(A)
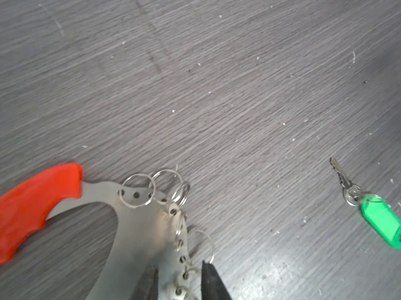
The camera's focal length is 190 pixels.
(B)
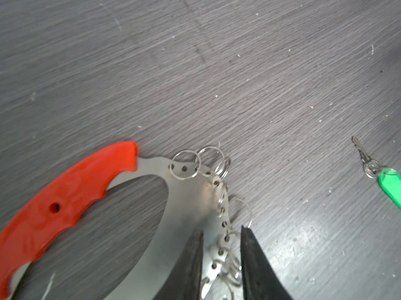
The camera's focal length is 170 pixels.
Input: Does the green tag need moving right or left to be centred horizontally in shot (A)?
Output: left
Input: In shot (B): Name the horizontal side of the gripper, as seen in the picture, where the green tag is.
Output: right
